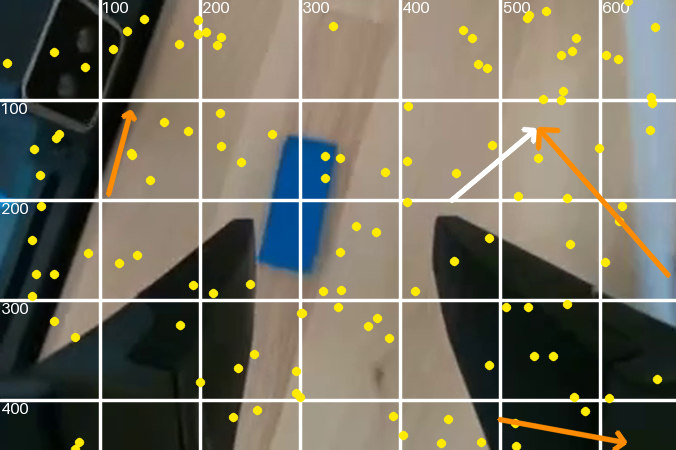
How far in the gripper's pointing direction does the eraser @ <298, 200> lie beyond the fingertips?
100 millimetres
